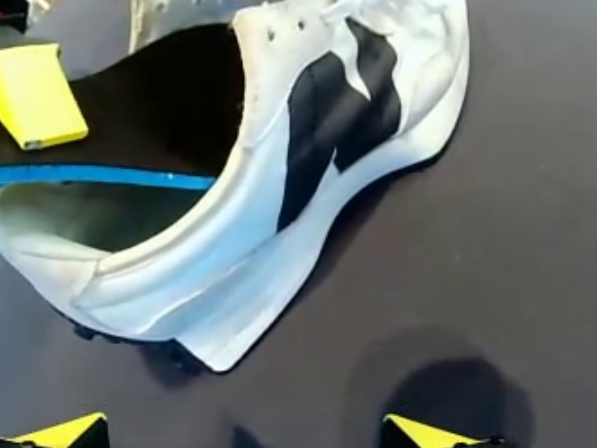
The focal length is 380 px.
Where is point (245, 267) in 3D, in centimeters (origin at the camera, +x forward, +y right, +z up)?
(14.5, -2.0, -1.7)

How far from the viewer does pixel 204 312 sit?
145mm

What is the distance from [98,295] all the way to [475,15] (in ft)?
0.964

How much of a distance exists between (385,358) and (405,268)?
0.043 metres

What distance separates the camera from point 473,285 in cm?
16.2

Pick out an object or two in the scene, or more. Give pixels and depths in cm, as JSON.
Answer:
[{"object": "shoe", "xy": [311, 94], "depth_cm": 11.8}]

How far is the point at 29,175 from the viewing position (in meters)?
0.078

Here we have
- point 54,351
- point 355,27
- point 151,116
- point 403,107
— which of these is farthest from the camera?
point 54,351

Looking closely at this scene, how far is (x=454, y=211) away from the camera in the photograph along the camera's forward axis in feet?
0.588

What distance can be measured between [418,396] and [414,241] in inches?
2.85

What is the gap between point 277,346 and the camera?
17.6 centimetres

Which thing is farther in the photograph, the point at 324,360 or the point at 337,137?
the point at 324,360

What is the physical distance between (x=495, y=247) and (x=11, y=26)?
0.790 ft

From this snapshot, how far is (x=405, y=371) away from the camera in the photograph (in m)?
0.156

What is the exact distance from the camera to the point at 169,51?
0.461 ft

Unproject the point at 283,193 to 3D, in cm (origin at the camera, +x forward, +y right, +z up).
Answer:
(12.8, -0.5, 1.0)

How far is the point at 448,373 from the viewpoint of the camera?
0.491 feet

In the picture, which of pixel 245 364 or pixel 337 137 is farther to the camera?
pixel 245 364
